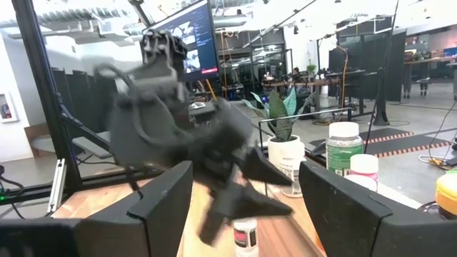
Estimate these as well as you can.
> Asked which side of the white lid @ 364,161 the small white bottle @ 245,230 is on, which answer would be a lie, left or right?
right
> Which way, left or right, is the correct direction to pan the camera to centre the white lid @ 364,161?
right
